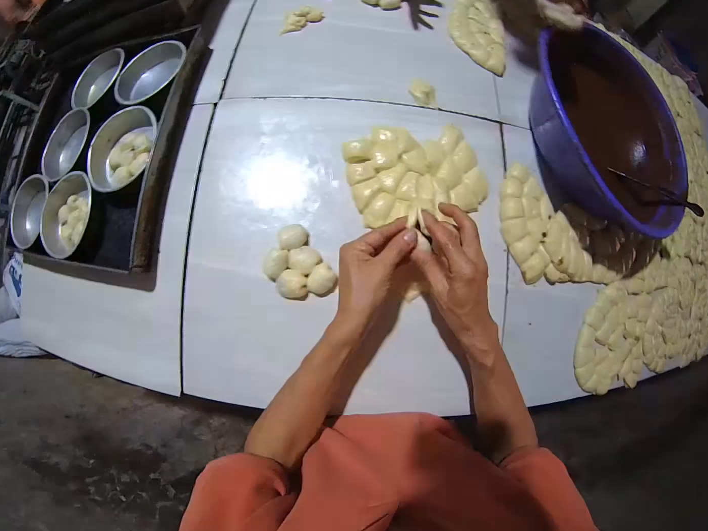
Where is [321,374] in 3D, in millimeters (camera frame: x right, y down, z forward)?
(-35, 120, 327)

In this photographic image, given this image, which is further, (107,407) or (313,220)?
(107,407)

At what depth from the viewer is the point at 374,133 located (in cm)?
45.3

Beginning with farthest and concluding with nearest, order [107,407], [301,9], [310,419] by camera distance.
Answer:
[107,407] → [301,9] → [310,419]

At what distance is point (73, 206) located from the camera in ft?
1.303

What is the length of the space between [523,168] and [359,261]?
34.1 centimetres

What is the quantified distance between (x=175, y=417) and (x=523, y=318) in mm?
1095

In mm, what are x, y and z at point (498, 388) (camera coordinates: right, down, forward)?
(175, 150, 330)

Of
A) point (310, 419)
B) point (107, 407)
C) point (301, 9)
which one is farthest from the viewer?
point (107, 407)

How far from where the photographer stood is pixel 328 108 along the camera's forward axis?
465 millimetres

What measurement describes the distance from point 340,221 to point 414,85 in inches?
10.69

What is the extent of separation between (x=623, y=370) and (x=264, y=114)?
864 mm

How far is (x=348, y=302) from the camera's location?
0.335m

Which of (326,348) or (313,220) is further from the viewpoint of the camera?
(313,220)

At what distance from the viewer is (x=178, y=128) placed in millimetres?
435

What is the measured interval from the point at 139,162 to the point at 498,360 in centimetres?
60.6

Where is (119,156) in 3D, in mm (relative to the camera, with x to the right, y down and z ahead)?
(-408, -185, 405)

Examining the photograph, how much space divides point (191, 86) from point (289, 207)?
0.310 m

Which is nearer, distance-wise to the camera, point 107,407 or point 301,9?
point 301,9

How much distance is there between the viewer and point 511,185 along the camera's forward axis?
1.469 ft

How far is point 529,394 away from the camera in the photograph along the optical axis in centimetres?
45.4

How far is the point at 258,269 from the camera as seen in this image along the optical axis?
44.4 centimetres

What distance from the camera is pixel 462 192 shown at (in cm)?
44.3
